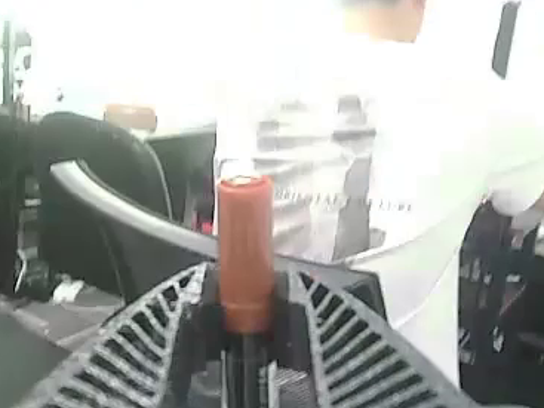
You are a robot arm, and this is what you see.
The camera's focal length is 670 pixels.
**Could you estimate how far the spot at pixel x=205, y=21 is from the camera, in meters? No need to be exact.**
Close to 2.37 m.

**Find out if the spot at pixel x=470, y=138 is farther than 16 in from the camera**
yes

